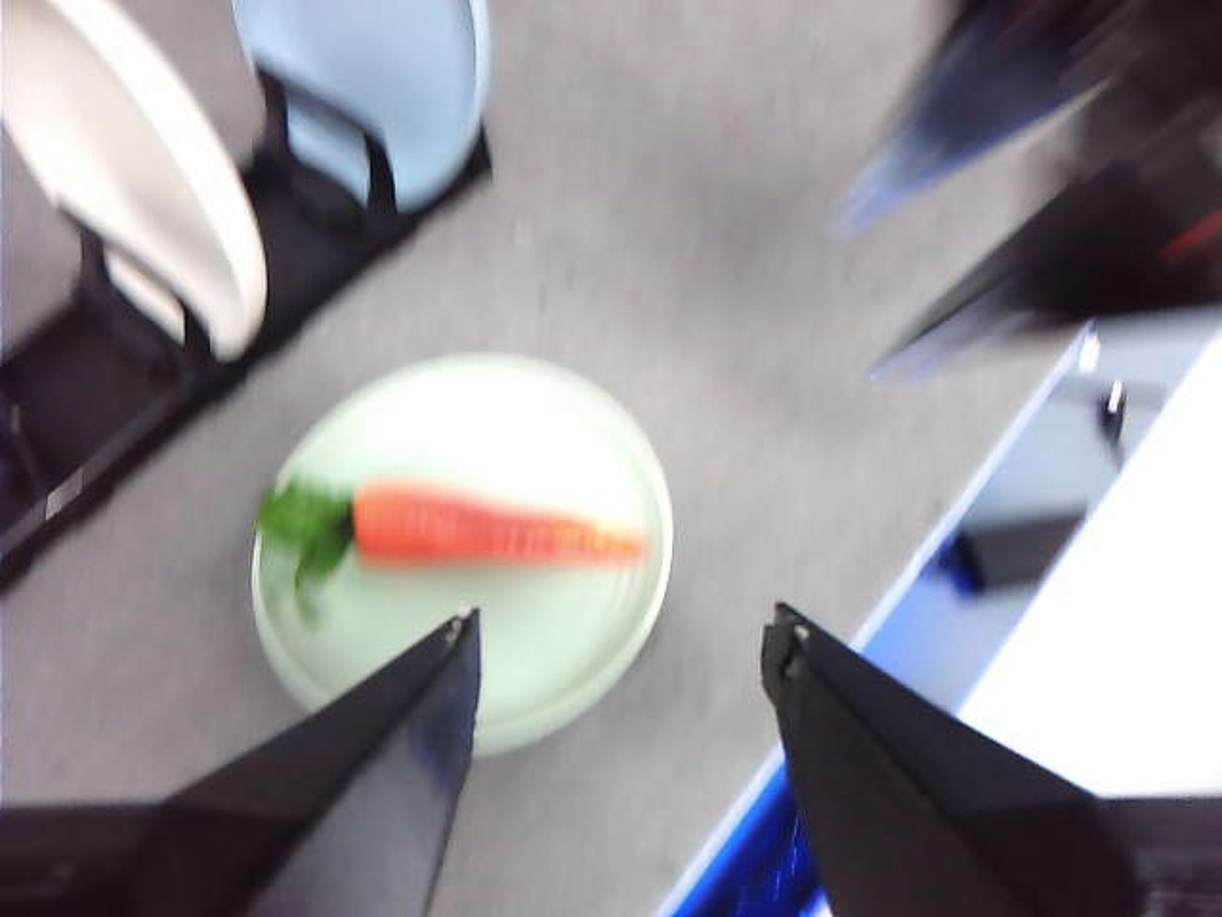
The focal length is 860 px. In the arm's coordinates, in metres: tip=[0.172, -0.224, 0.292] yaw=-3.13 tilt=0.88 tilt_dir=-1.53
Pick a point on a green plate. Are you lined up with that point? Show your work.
Green plate: at (516, 428)
Where the gripper would land, going straight down: (653, 851)
Gap right in the image ≈ -0.072 m
Gap up in the image ≈ 0.212 m
Image right, in the arm's axes = (cos(yaw), sin(yaw)) = (cos(-3.13), sin(-3.13)) = (-1.000, -0.012)
Image up, in the arm's axes = (-sin(yaw), cos(yaw)) = (0.012, -1.000)
Move = gap right × image right + gap up × image up = -0.072 × (-1.000, -0.012) + 0.212 × (0.012, -1.000) = (0.075, -0.211) m
New position = tip + move = (0.172, -0.224) + (0.075, -0.211) = (0.247, -0.435) m
Distance to move = √(0.075² + (-0.211)²) = 0.224 m
Lined up (within 0.02 m)? 0.224 ≥ 0.02, so no
